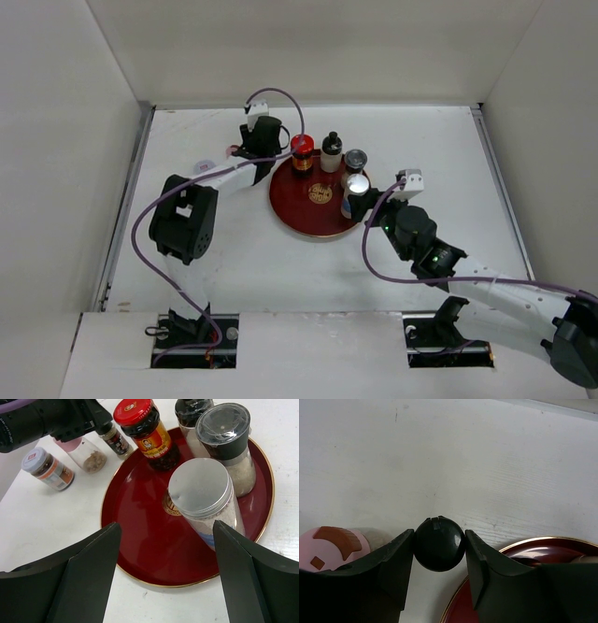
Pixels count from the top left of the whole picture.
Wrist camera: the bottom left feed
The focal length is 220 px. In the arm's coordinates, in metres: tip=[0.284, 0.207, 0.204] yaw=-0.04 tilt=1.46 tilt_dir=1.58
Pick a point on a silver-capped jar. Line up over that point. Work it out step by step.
Silver-capped jar: at (202, 494)
Spot straight below the gripper: (222, 579)
Offset right in the picture ≈ 0.020 m, ignoring height (the point only appears left of the landing spot because of the viewpoint)
Offset up in the picture ≈ 0.040 m
Picture right, in the arm's axes = (cos(yaw), sin(yaw)) = (cos(-0.04), sin(-0.04)) = (0.999, -0.040)
Picture up, in the arm's axes = (-sin(yaw), cos(yaw)) = (0.040, 0.999)
Move = offset right * picture right + offset up * picture up = 0.020 * (0.999, -0.040) + 0.040 * (0.040, 0.999) = (0.022, 0.039) m
New position = tip + move = (0.284, 0.207) + (0.022, 0.039) = (0.306, 0.246) m
Length of the move = sqrt(0.022^2 + 0.039^2) = 0.045 m
Already lined up (within 0.02 m)? 0.045 >= 0.02, so no
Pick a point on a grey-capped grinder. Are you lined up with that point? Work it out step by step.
Grey-capped grinder: at (224, 436)
Spot straight below the gripper: (222, 579)
Offset right in the picture ≈ 0.048 m
Offset up in the picture ≈ 0.117 m
Picture right, in the arm's axes = (cos(yaw), sin(yaw)) = (cos(-0.04), sin(-0.04)) = (0.999, -0.040)
Picture up, in the arm's axes = (-sin(yaw), cos(yaw)) = (0.040, 0.999)
Move = offset right * picture right + offset up * picture up = 0.048 * (0.999, -0.040) + 0.117 * (0.040, 0.999) = (0.053, 0.115) m
New position = tip + move = (0.284, 0.207) + (0.053, 0.115) = (0.337, 0.322) m
Length of the move = sqrt(0.053^2 + 0.115^2) = 0.127 m
Lined up (within 0.02 m)? 0.127 >= 0.02, so no
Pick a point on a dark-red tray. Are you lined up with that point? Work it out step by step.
Dark-red tray: at (139, 546)
Spot straight below the gripper: (222, 579)
Offset right in the picture ≈ -0.129 m
Offset up in the picture ≈ 0.065 m
Picture right, in the arm's axes = (cos(yaw), sin(yaw)) = (cos(-0.04), sin(-0.04)) = (0.999, -0.040)
Picture up, in the arm's axes = (-sin(yaw), cos(yaw)) = (0.040, 0.999)
Move = offset right * picture right + offset up * picture up = -0.129 * (0.999, -0.040) + 0.065 * (0.040, 0.999) = (-0.126, 0.070) m
New position = tip + move = (0.284, 0.207) + (-0.126, 0.070) = (0.158, 0.277) m
Length of the move = sqrt((-0.126)^2 + 0.070^2) = 0.144 m
Lined up (within 0.02 m)? 0.144 >= 0.02, so no
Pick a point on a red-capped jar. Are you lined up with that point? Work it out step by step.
Red-capped jar: at (141, 423)
Spot straight below the gripper: (222, 579)
Offset right in the picture ≈ -0.065 m
Offset up in the picture ≈ 0.203 m
Picture right, in the arm's axes = (cos(yaw), sin(yaw)) = (cos(-0.04), sin(-0.04)) = (0.999, -0.040)
Picture up, in the arm's axes = (-sin(yaw), cos(yaw)) = (0.040, 0.999)
Move = offset right * picture right + offset up * picture up = -0.065 * (0.999, -0.040) + 0.203 * (0.040, 0.999) = (-0.057, 0.205) m
New position = tip + move = (0.284, 0.207) + (-0.057, 0.205) = (0.227, 0.412) m
Length of the move = sqrt((-0.057)^2 + 0.205^2) = 0.213 m
Lined up (within 0.02 m)? 0.213 >= 0.02, so no
